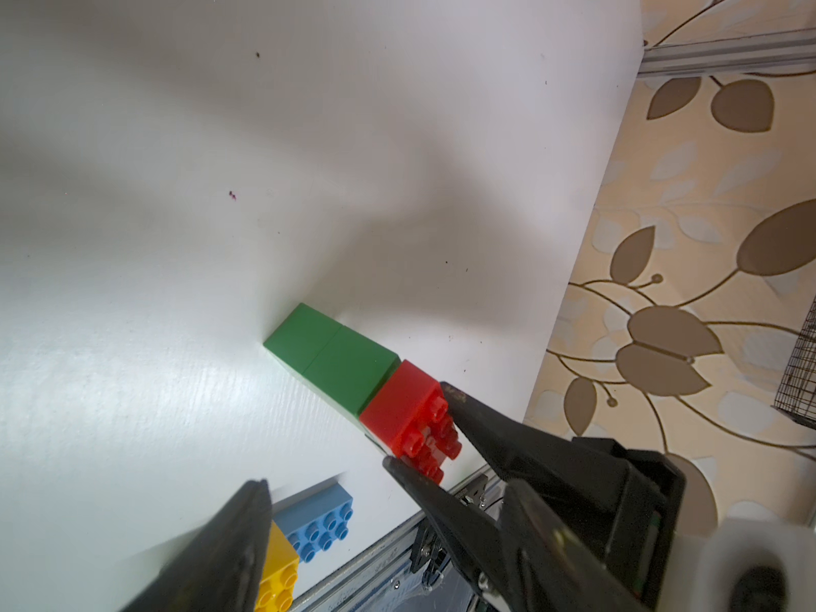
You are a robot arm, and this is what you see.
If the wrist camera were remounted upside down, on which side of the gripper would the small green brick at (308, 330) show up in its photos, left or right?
right
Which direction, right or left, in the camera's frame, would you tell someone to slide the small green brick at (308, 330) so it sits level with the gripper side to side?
right
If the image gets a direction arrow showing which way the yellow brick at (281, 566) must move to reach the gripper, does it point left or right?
right
